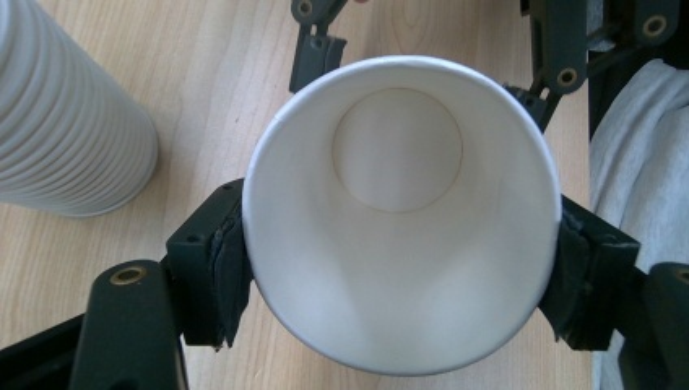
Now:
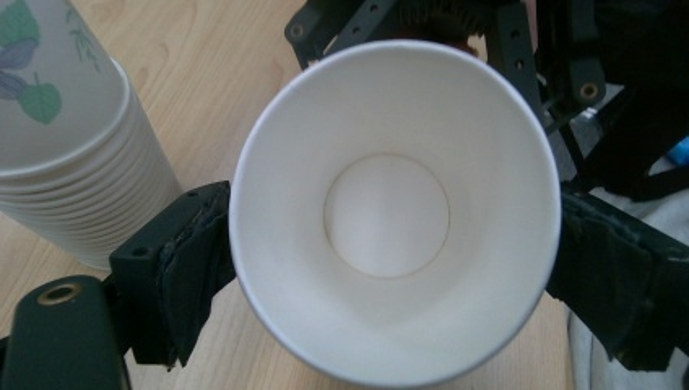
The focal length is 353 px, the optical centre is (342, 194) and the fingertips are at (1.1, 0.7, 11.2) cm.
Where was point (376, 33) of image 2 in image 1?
out of view
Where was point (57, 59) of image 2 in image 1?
out of view
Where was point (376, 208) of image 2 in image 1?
[387, 150]
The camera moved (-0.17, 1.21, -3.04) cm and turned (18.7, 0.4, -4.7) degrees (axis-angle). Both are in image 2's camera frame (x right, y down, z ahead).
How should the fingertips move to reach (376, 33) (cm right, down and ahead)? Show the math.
In image 1: out of view, so can't triangulate
Depth: about 12.8 cm
Right of the camera = (x - centre x) * depth / focal length = (376 - 342) * 12.8 / 353 = 1.2 cm
Down from the camera = (y - centre y) * depth / focal length = (33 - 194) * 12.8 / 353 = -5.8 cm
From the fingertips = (right, down, depth) - fingertips = (1.2, -5.8, 12.8) - (1.1, 0.7, 11.2) = (0.1, -6.5, 1.6) cm
If I closed now, would that point be between the fingertips? no
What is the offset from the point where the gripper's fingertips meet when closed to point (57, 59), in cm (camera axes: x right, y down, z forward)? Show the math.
In image 1: out of view, so can't triangulate
Depth: about 11.1 cm
Right of the camera = (x - centre x) * depth / focal length = (57 - 342) * 11.1 / 353 = -9.0 cm
Down from the camera = (y - centre y) * depth / focal length = (59 - 194) * 11.1 / 353 = -4.2 cm
From the fingertips = (right, down, depth) - fingertips = (-9.0, -4.2, 11.1) - (1.1, 0.7, 11.2) = (-10.1, -4.9, -0.1) cm
If I closed now, would that point be between the fingertips? no
